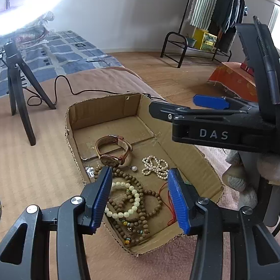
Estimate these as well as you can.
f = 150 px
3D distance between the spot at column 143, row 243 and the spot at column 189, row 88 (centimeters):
133.7
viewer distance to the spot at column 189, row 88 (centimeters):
128.6
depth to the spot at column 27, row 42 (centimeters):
61.5
